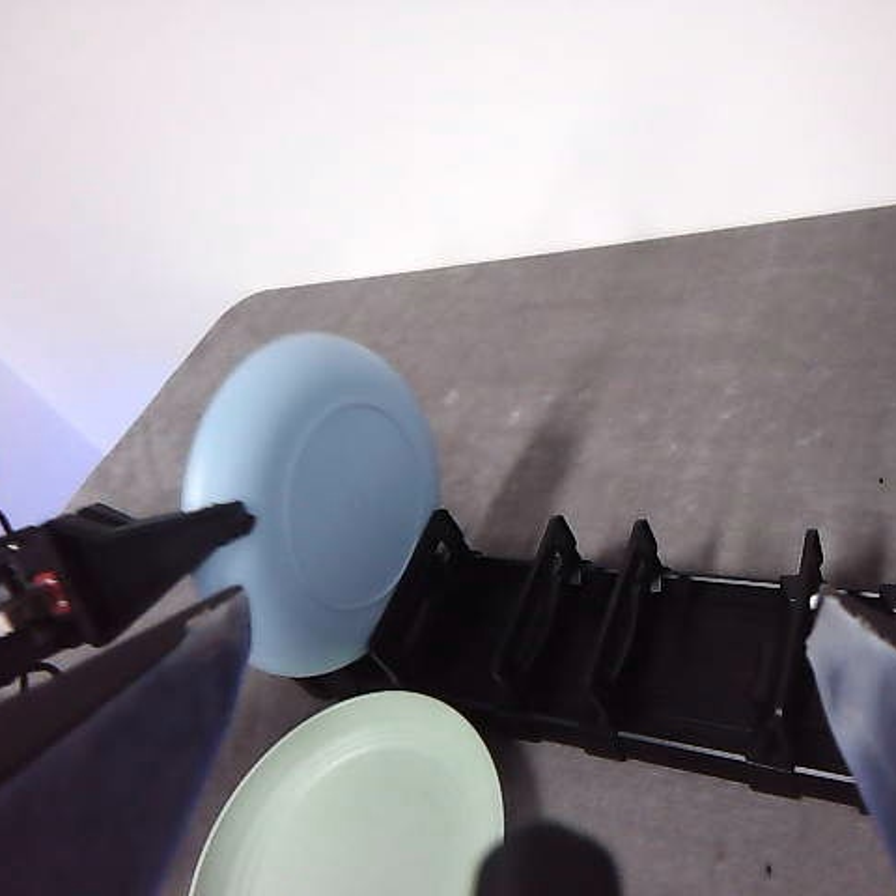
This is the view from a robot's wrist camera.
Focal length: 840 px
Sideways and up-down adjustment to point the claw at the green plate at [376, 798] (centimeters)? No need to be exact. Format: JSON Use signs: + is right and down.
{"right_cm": -10, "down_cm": 32}
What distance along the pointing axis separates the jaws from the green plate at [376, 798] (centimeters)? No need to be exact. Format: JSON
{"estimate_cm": 29}
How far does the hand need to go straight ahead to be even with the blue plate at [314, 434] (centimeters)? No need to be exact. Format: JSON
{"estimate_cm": 30}
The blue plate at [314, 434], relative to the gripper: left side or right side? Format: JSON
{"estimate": "left"}
